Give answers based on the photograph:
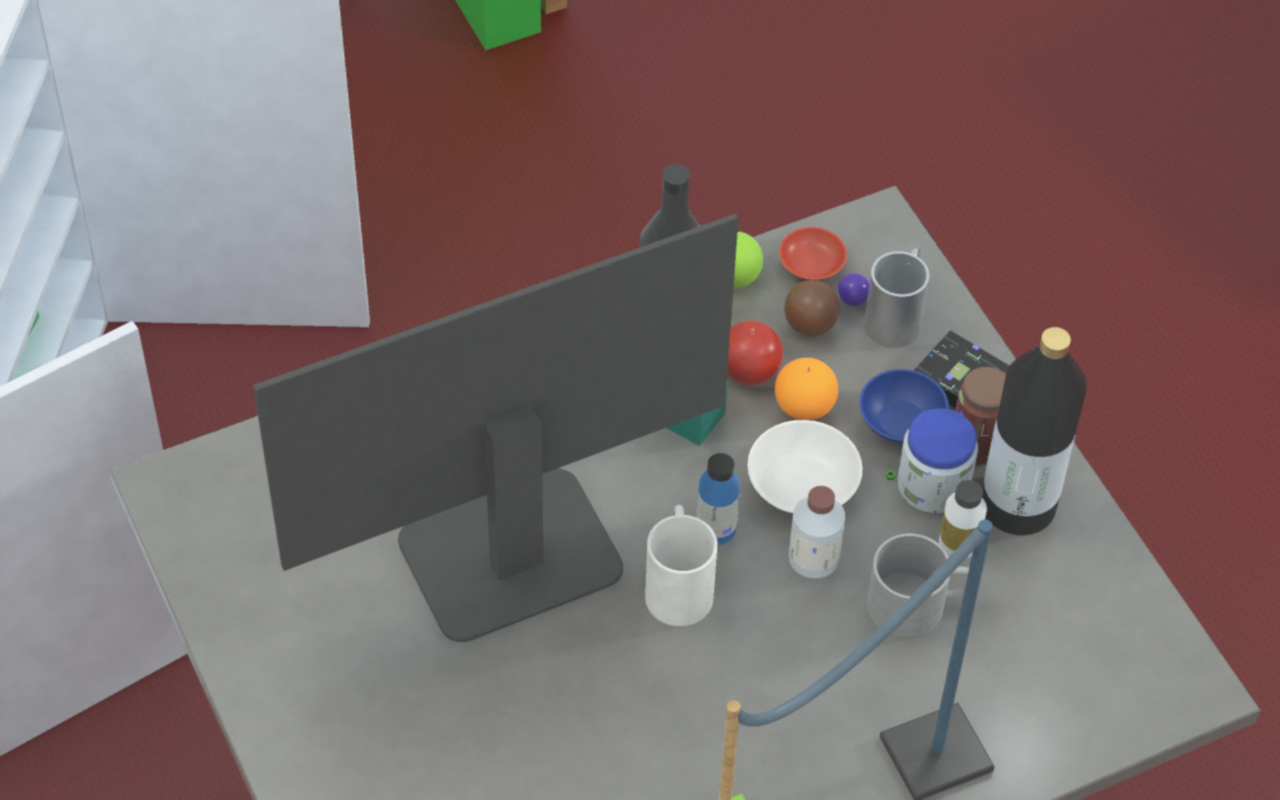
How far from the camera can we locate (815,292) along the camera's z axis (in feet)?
10.779

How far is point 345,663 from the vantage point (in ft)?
10.009

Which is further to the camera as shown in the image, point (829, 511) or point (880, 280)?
point (880, 280)

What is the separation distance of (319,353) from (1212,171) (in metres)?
1.411

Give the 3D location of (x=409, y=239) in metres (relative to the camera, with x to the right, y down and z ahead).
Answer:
(-0.349, -0.243, 4.212)

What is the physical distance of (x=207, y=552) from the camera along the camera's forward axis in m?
3.133

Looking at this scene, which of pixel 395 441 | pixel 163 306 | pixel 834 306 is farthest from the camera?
pixel 163 306

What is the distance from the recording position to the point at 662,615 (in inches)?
121.22

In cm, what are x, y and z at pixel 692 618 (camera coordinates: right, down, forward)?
(5.8, 24.2, 307.9)

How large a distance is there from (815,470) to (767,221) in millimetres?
1095

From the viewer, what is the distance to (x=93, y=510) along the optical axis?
3.412m

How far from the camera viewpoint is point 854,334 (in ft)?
10.938

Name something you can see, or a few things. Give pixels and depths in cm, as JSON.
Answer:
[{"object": "bowl", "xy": [813, 253], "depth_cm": 340.2}, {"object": "mug", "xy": [680, 569], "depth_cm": 312.6}]

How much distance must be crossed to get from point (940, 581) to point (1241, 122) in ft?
6.338

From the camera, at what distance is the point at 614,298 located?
2.839 meters

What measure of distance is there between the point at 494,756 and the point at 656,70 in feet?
5.619

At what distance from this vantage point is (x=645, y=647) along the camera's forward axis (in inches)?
120.86

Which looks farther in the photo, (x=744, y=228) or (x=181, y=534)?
(x=744, y=228)
